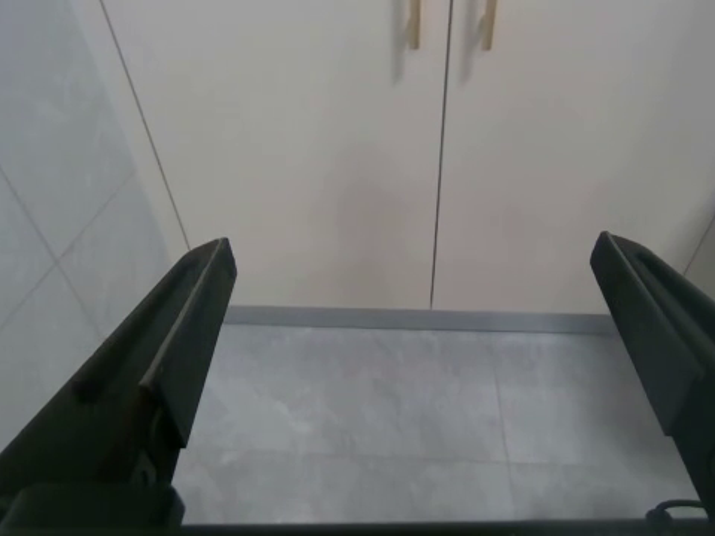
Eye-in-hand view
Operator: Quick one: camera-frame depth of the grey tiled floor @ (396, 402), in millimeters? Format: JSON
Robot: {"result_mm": 890}
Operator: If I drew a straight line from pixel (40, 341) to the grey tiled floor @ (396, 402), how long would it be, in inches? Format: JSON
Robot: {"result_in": 22.4}
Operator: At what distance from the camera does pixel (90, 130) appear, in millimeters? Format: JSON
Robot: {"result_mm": 623}
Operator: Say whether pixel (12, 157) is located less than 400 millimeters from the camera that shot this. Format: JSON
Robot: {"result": false}
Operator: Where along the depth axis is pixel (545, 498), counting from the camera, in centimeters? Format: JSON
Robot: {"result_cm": 74.2}
